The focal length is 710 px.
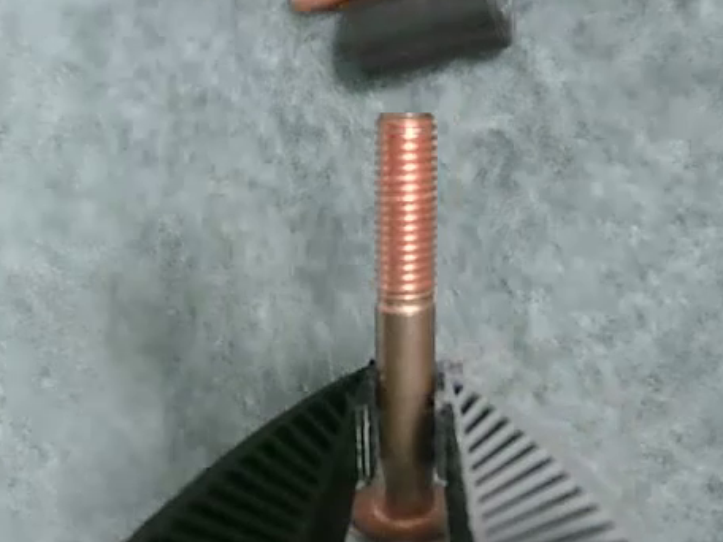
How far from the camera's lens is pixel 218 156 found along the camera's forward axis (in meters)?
0.19

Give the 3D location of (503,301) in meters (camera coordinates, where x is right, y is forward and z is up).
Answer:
(0.035, 0.176, -0.008)

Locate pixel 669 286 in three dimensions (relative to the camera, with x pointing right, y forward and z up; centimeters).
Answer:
(7.1, 16.0, -0.3)

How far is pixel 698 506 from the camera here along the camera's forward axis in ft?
0.58

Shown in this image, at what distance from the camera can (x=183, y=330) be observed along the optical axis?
213 millimetres

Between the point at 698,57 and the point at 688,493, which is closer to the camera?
the point at 698,57

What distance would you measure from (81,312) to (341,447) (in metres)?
0.14

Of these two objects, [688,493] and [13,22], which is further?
[13,22]

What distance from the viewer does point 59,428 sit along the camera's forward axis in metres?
0.24

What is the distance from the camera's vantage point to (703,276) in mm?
157

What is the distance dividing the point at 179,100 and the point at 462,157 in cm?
7.5

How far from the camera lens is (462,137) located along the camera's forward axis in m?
0.17

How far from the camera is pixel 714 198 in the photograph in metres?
0.15

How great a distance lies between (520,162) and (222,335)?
0.10 m

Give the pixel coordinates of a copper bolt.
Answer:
(405, 267)

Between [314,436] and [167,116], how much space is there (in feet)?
0.38

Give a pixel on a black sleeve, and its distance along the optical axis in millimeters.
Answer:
(428, 24), 149 millimeters

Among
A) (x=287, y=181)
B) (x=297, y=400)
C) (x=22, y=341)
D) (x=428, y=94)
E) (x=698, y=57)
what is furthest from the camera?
(x=22, y=341)

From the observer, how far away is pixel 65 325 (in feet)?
0.75
